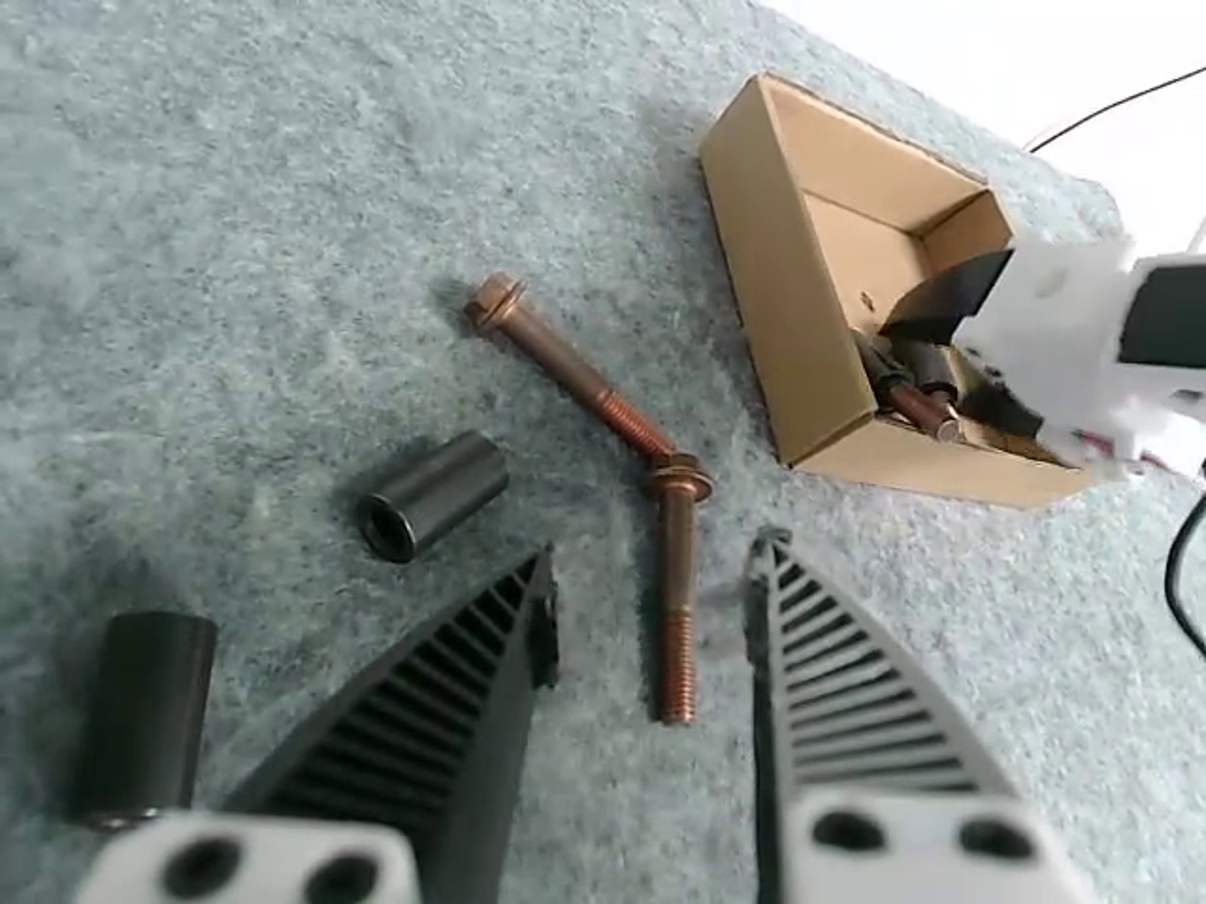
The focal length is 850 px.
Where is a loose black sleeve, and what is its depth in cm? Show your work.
Pixel: (436, 496)
Endpoints: (368, 542), (496, 446)
Span in the image = √((496 − 368)² + (542 − 446)²) = 160 px
Physical span ≈ 3.6 cm
Depth = focal length × physical span / span in the image = 850 × 3.6 / 160 = 19.1 cm
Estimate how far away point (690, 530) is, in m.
0.230
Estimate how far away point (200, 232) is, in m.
0.203
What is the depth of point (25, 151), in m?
0.188
